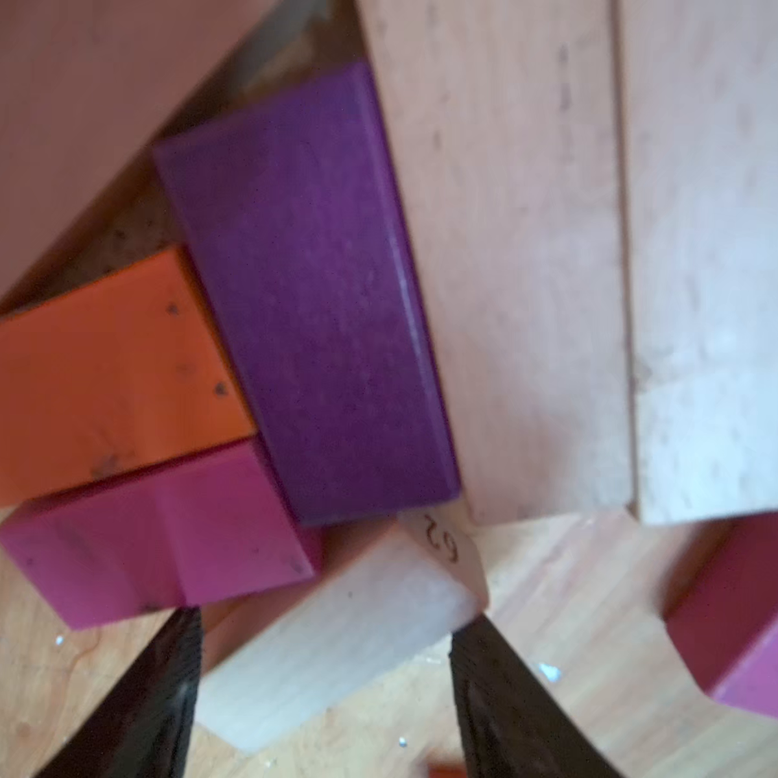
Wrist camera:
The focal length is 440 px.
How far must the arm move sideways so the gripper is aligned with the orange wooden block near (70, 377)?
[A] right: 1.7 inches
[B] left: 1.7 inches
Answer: B
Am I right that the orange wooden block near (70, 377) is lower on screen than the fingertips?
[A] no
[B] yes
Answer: A
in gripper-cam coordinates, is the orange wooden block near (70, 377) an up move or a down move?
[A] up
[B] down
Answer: A
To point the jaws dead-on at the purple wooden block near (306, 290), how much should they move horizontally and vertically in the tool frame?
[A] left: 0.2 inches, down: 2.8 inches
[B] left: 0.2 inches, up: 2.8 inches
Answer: B
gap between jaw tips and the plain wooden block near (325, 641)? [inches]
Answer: 0.4 inches.
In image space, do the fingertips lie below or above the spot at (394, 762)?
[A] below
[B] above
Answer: B
